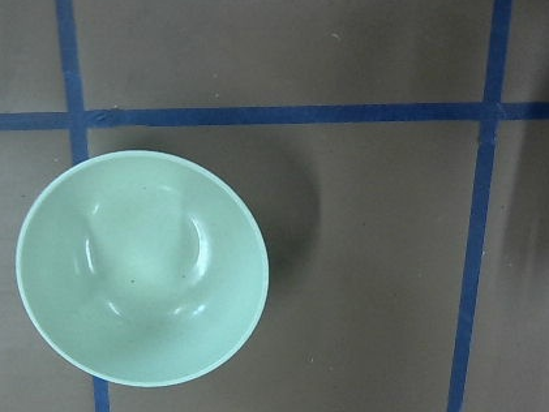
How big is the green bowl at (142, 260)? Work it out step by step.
Real size ~ 13.5 cm
Edges: (16, 268), (267, 268)
Size in the image = 267 - 16 = 251 px
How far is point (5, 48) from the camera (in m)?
0.34
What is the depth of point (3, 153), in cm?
35.9
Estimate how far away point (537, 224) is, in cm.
36.3
